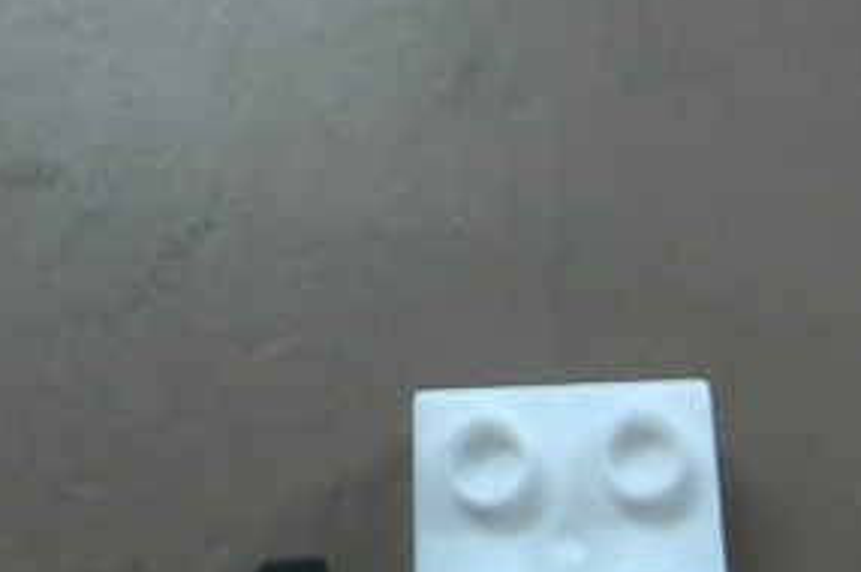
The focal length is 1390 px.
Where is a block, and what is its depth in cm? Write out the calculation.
Pixel: (567, 498)
Opposite edges: (416, 553), (720, 540)
Apparent span = sqrt((720 - 416)^2 + (553 - 540)^2) = 304 px
Physical span ≈ 3.1 cm
Distance = focal length * physical span / apparent span = 1390 * 3.1 / 304 = 14.2 cm
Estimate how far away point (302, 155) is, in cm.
17.8
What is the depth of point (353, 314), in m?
0.170
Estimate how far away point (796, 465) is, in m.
0.163
